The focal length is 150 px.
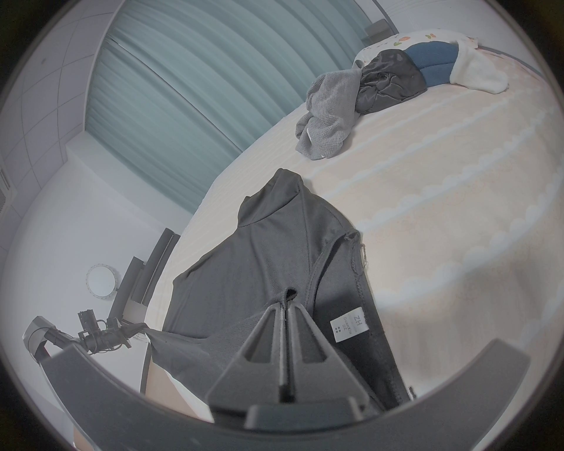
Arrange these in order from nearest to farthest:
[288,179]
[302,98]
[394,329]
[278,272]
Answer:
[394,329] → [278,272] → [288,179] → [302,98]

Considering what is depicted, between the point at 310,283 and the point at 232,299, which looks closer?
the point at 310,283

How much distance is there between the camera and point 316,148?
0.274m

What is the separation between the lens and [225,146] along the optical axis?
1522 mm

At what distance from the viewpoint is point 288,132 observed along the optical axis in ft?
1.984

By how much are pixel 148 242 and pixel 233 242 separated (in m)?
2.484

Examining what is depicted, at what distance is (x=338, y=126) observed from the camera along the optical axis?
0.234 m

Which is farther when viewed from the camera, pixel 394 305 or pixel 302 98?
pixel 302 98

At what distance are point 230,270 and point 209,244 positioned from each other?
0.222 m

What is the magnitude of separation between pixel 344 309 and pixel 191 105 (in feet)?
6.418

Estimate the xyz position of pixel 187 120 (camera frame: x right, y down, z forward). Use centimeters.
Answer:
(-103.5, -115.4, 130.1)

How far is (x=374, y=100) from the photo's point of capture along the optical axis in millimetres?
236

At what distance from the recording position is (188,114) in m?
1.250

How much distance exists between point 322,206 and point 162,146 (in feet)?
7.489

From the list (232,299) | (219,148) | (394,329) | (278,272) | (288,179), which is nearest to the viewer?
(394,329)

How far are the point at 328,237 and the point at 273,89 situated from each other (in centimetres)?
151.0

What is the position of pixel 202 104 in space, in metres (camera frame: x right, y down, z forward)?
(-0.792, -1.220, 1.169)

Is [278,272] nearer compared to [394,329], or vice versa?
[394,329]

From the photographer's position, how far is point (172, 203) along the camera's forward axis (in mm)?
2201

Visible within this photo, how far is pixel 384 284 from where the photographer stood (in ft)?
0.358

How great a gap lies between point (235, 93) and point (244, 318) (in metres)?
1.667

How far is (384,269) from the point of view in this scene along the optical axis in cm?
11.6

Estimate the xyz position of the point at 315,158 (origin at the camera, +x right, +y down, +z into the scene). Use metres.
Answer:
(0.069, -0.138, 0.295)
